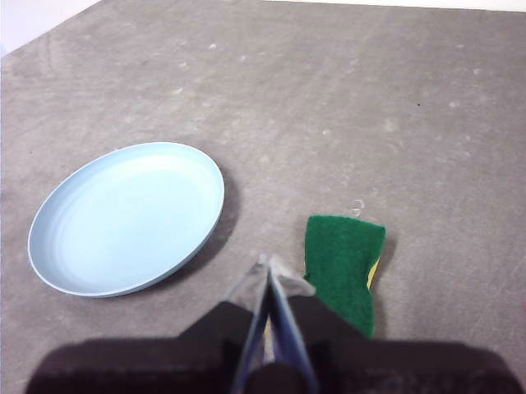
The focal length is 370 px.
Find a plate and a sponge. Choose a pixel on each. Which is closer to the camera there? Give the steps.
Plate: at (132, 215), depth ≈ 39.7 cm
Sponge: at (343, 246), depth ≈ 29.8 cm
Depths: 29.8 < 39.7
Closer to the camera: sponge
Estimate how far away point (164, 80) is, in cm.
59.9
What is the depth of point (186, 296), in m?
0.33
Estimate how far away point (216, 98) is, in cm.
54.4
